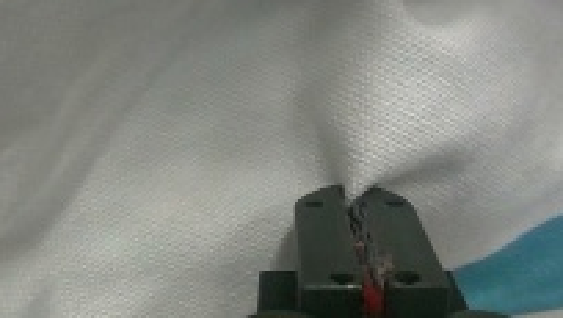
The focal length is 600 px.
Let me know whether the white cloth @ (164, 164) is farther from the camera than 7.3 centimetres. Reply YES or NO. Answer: YES.
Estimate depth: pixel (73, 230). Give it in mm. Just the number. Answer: 119
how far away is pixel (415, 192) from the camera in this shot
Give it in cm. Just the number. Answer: 13.2
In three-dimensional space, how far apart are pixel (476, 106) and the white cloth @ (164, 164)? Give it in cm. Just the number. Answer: 6.6
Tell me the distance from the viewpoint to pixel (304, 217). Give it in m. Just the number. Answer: 0.106
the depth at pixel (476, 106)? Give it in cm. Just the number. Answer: 12.7
